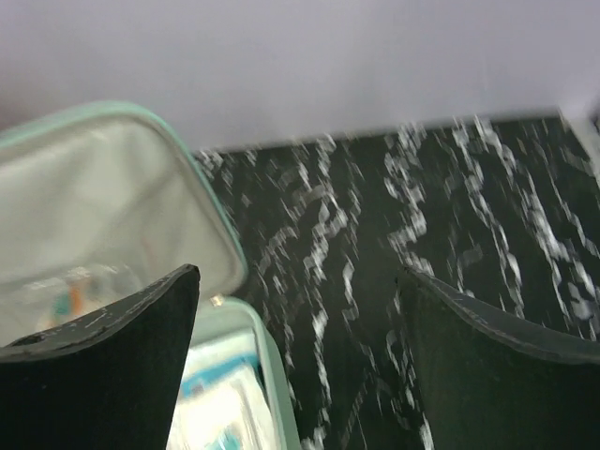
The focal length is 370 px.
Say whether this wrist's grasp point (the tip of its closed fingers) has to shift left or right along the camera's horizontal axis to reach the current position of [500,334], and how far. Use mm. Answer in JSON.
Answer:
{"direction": "right", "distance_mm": 45}

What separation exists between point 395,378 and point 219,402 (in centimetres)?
18.1

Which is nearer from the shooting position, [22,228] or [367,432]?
[22,228]

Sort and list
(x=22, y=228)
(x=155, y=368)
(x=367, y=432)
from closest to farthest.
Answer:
(x=155, y=368) → (x=22, y=228) → (x=367, y=432)

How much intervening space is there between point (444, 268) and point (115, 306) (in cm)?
41.8

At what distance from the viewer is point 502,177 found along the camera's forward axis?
52.0 cm

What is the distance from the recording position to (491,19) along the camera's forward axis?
0.481 metres

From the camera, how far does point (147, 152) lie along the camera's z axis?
0.250 m

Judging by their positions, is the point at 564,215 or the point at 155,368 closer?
the point at 155,368

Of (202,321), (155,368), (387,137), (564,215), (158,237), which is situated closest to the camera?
(155,368)

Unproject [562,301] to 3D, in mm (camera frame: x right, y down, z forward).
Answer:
(287, 80, 402)

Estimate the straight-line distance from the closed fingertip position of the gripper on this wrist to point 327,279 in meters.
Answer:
0.328

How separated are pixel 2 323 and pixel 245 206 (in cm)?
34.0

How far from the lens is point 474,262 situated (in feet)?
1.475

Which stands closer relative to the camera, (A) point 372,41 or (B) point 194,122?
(A) point 372,41

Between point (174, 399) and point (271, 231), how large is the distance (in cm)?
42.0

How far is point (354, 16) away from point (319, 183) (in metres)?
0.235

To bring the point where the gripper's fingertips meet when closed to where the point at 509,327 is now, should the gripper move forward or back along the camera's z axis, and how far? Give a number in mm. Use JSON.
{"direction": "back", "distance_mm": 65}

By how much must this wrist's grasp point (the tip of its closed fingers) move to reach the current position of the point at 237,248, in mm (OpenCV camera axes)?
(-62, 0, 204)

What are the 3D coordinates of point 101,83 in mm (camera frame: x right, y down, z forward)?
(-320, -230, 575)

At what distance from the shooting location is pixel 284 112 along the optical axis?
60.9cm

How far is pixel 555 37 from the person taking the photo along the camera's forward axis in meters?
0.497

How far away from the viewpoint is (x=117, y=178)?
252 millimetres

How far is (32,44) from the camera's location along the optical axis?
1.726 feet

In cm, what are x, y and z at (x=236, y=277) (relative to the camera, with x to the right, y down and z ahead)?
(-6.9, 5.0, 37.9)

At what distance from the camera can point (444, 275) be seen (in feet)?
1.464

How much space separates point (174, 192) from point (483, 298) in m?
0.353
